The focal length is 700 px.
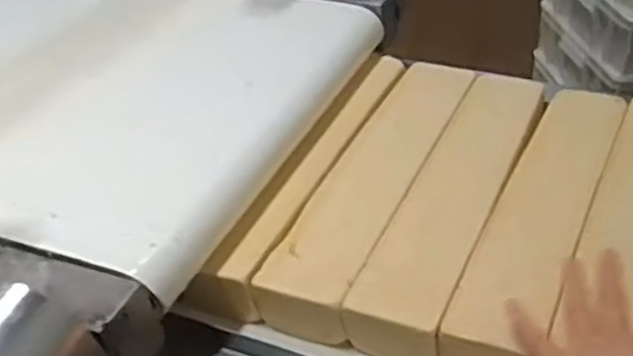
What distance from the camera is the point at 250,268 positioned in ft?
1.852

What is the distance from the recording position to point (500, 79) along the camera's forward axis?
0.723 metres

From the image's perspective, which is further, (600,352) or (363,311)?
(363,311)

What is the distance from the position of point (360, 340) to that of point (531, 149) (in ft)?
0.803

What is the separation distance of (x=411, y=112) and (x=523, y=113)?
4.47 inches

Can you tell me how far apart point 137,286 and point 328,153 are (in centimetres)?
24.1

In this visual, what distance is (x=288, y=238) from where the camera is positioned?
0.585 metres

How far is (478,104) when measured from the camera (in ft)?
2.310

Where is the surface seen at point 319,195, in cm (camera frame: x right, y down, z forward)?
(0.4, 1.6, 62.7)

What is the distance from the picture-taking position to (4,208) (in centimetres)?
58.5

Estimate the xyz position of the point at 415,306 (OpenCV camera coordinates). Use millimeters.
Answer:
(74, 95, 511)

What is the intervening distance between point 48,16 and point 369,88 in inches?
14.89

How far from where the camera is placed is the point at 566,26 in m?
1.385

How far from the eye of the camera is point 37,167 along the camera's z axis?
0.631 m

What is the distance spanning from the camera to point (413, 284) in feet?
1.743

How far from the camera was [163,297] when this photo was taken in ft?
1.700

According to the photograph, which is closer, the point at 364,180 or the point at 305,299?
the point at 305,299

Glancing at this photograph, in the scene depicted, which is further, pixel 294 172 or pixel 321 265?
pixel 294 172

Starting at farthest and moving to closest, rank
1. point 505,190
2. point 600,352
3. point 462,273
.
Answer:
1. point 505,190
2. point 462,273
3. point 600,352

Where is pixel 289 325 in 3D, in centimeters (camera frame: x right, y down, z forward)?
(-2.0, 11.8, 56.9)

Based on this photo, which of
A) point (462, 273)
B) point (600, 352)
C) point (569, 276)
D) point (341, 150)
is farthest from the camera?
point (341, 150)

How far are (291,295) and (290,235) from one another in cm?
6.4

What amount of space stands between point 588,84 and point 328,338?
1.037 m
